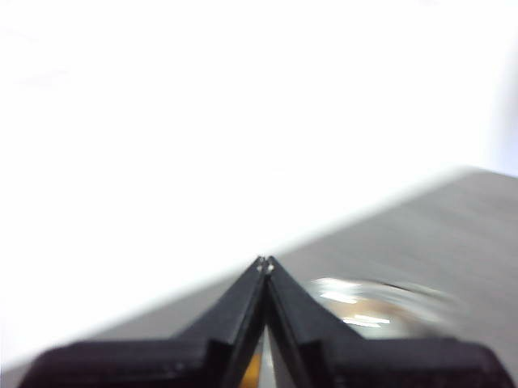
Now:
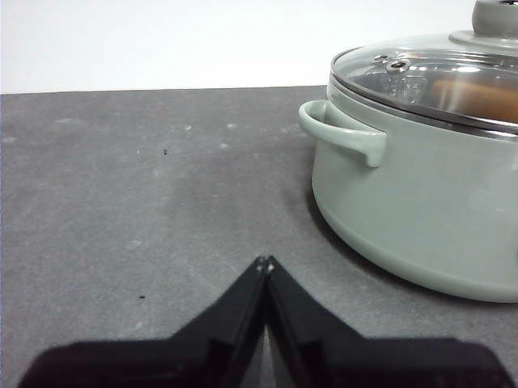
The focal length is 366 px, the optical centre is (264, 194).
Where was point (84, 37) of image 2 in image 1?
[13, 305]
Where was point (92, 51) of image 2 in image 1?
[23, 312]
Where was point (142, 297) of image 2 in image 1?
out of view
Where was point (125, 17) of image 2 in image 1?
[47, 275]
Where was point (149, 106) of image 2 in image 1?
hidden
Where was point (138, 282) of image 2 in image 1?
out of view
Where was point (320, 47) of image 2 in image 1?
[223, 228]
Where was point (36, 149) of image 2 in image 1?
out of view
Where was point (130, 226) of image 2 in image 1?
out of view
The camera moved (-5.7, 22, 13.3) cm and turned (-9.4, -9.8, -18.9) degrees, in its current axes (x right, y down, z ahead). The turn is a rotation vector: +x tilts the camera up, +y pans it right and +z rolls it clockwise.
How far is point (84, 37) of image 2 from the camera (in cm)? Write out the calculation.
In image 1: (13, 305)
Lens distortion: small
Without the rotation = (13, 305) rotated by (9.4, 9.8, 18.9) degrees = (89, 169)
Disparity in y = 169 − 37 = 132 px
Pixels from centre = 169 − 194 = -25 px
Depth = (focal length × move down − pixels from centre × move ahead) ÷ disparity = (366 × 22 − (-25) × 13.3) ÷ 132 = (8052 − (-332.5)) ÷ 132 = 8384.5 ÷ 132 = 63.5 cm
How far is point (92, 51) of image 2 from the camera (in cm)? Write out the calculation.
In image 1: (23, 312)
Lens distortion: small
Without the rotation = (23, 312) rotated by (9.4, 9.8, 18.9) degrees = (95, 177)
Disparity in y = 177 − 51 = 126 px
Pixels from centre = 177 − 194 = -17 px
Depth = (focal length × move down − pixels from centre × move ahead) ÷ disparity = (366 × 22 − (-17) × 13.3) ÷ 126 = (8052 − (-226.1)) ÷ 126 = 8278.1 ÷ 126 = 65.7 cm
